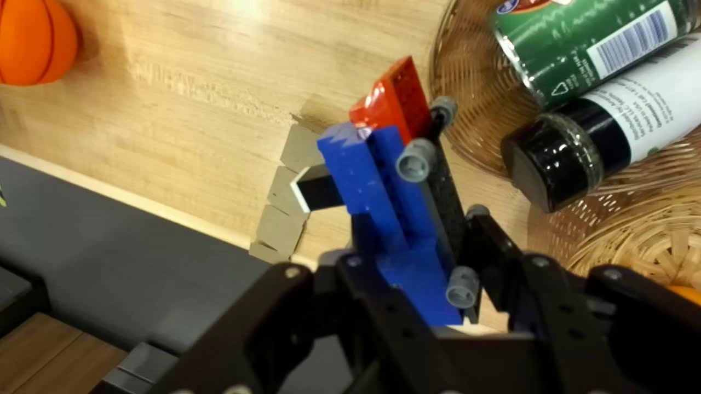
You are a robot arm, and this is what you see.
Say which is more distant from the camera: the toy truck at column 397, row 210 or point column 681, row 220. Point column 681, row 220.
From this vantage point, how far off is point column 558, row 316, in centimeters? 9.3 cm.
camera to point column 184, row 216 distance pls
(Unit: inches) 17.4 in.
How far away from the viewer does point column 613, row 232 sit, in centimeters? 27.5 cm.
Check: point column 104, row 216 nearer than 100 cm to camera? Nope.
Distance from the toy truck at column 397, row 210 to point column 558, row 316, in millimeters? 71 mm.
